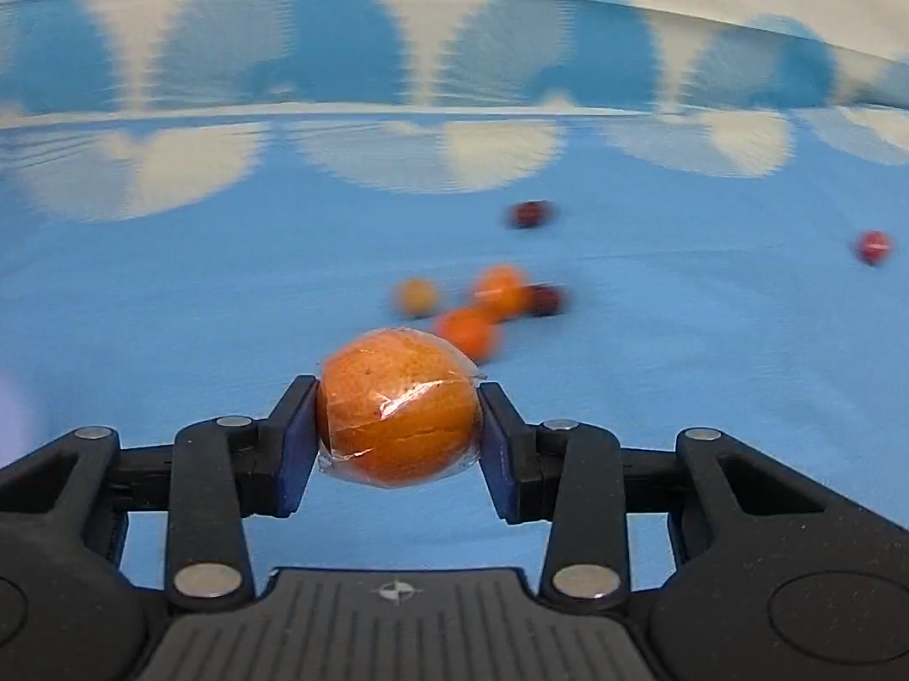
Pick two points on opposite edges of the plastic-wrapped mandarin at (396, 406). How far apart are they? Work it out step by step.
Real size ~ 3.3 cm
Endpoints: (387, 330), (407, 485)
Size in the image = sqrt((407 - 387)**2 + (485 - 330)**2) = 156 px
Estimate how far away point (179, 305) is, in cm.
43.9
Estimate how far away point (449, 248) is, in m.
0.492
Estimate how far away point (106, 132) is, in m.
0.626
